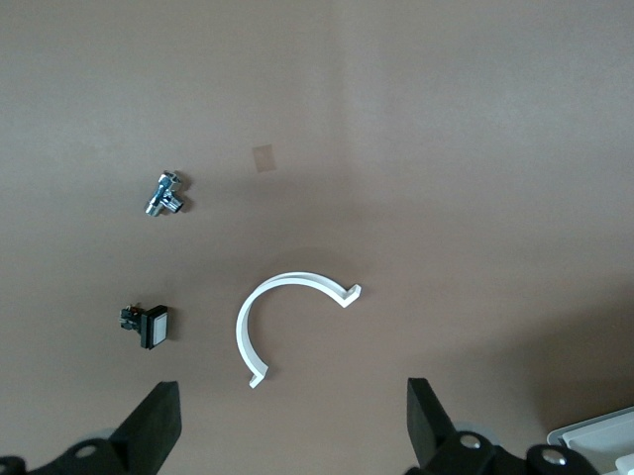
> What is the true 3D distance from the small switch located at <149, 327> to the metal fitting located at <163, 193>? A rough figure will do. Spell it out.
one hundred seventy-three millimetres
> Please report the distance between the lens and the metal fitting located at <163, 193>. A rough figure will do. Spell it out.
four hundred sixty-one millimetres
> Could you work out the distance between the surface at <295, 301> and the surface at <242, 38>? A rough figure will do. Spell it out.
three hundred twelve millimetres
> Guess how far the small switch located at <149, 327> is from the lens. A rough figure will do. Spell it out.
four hundred ninety millimetres
